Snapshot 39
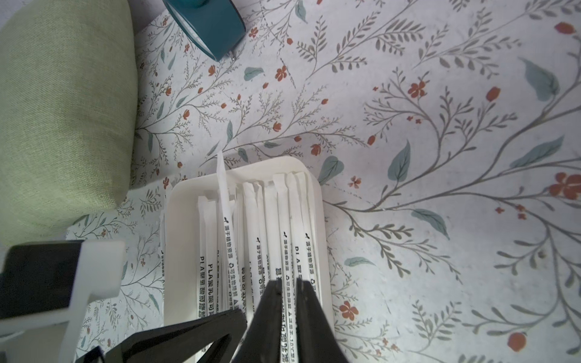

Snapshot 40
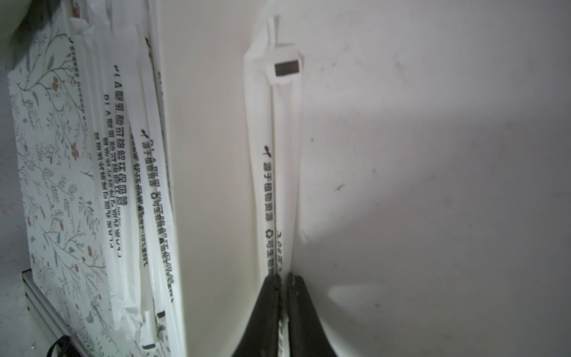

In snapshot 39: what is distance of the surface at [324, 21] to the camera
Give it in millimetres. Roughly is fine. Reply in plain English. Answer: Depth: 221mm.
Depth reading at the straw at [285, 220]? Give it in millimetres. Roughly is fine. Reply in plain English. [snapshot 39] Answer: Maybe 208mm.
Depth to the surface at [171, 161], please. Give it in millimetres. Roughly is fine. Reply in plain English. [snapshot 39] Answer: I'd estimate 324mm.
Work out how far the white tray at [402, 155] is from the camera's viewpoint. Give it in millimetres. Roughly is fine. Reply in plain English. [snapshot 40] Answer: Its depth is about 70mm.
